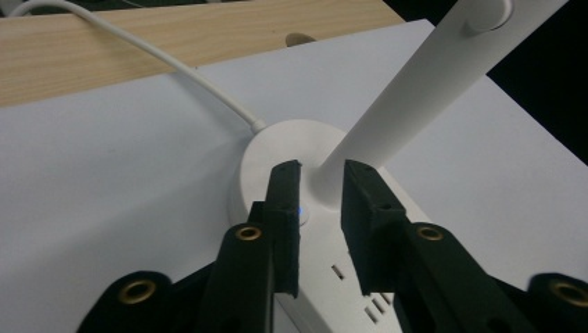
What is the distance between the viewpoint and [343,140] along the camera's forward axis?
0.129 m

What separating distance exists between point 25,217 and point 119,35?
0.146 metres

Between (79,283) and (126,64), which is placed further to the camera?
(126,64)

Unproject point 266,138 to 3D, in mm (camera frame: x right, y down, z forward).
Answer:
(-16, -16, 173)

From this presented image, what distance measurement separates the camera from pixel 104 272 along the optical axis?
134mm

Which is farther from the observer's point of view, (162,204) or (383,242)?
(162,204)

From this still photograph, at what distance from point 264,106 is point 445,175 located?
0.173m

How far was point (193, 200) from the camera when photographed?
168mm

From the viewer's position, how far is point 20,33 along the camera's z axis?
205 mm

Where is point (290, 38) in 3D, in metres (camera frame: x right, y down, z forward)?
(-0.004, -0.141, 0.329)

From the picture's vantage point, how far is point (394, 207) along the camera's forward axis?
76mm

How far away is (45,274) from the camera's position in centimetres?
12.6

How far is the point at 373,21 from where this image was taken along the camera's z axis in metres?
0.430

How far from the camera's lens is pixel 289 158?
0.170 m

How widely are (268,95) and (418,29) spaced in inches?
11.80

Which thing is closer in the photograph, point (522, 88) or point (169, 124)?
point (169, 124)

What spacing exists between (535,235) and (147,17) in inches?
15.79

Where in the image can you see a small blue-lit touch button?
(300, 211)
